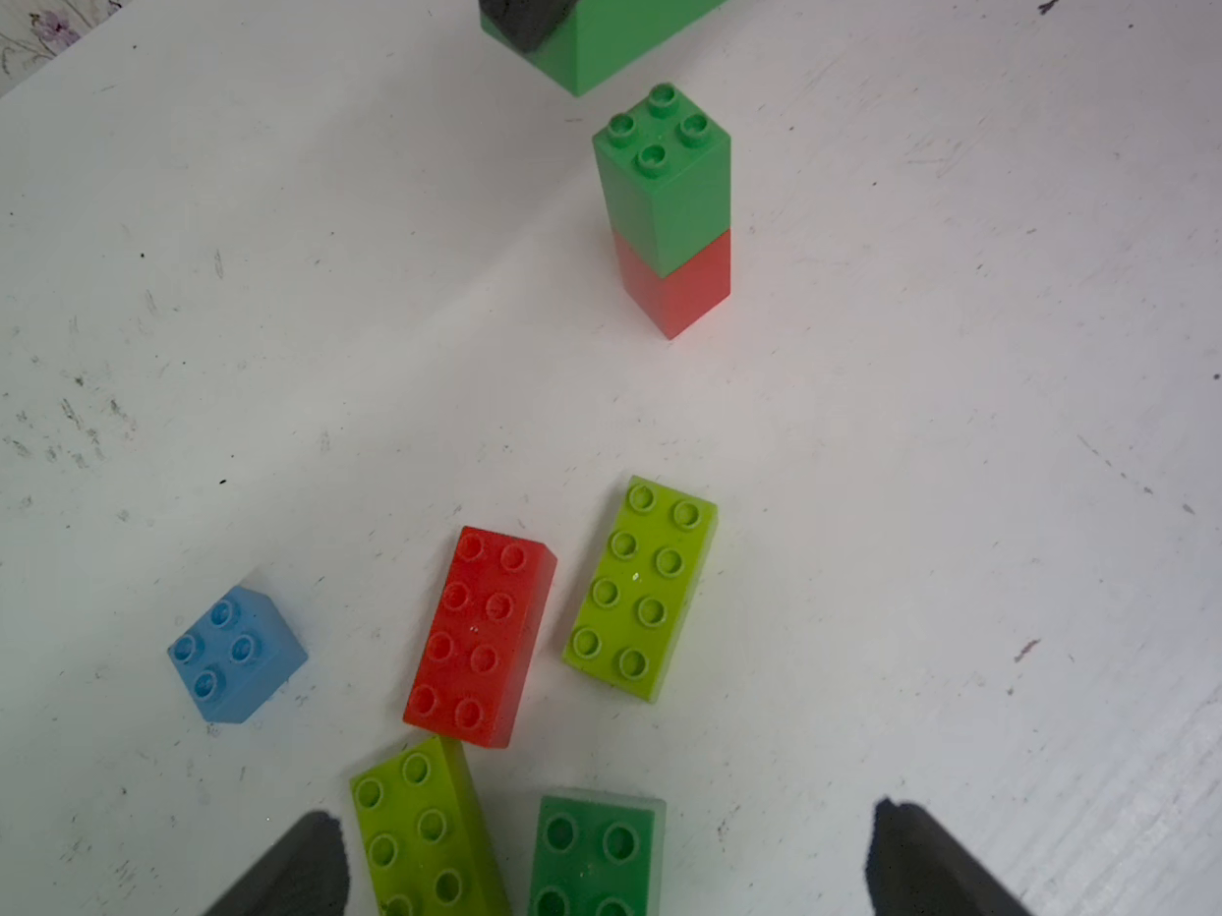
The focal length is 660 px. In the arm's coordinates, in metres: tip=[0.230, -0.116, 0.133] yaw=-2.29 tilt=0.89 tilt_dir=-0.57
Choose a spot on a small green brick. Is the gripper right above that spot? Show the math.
Small green brick: pixel (598, 833)
Going straight down, the gripper lands at: (692, 802)
Gap right in the picture ≈ -0.022 m
Gap up in the picture ≈ -0.005 m
Picture right, in the arm's axes = (cos(yaw), sin(yaw)) = (cos(-2.29), sin(-2.29)) = (-0.659, -0.752)
Picture up, in the arm's axes = (-sin(yaw), cos(yaw)) = (0.752, -0.659)
Move = gap right · picture right + gap up · picture up = -0.022 · (-0.659, -0.752) + (-0.005) · (0.752, -0.659) = (0.011, 0.020) m
Target = tip + move = (0.230, -0.116) + (0.011, 0.020) = (0.241, -0.096) m
Distance to move = √(0.011² + 0.020²) = 0.023 m
Lined up (within 0.02 m)? 0.023 ≥ 0.02, so no
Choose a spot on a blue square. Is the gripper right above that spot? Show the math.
Blue square: pixel (237, 654)
Going straight down, the gripper lands at: (692, 802)
Gap right in the picture ≈ -0.152 m
Gap up in the picture ≈ 0.045 m
Picture right, in the arm's axes = (cos(yaw), sin(yaw)) = (cos(-2.29), sin(-2.29)) = (-0.659, -0.752)
Picture up, in the arm's axes = (-sin(yaw), cos(yaw)) = (0.752, -0.659)
Move = gap right · picture right + gap up · picture up = -0.152 · (-0.659, -0.752) + 0.045 · (0.752, -0.659) = (0.134, 0.085) m
Target = tip + move = (0.230, -0.116) + (0.134, 0.085) = (0.364, -0.031) m
Distance to move = √(0.134² + 0.085²) = 0.159 m
Lined up (within 0.02 m)? 0.159 ≥ 0.02, so no
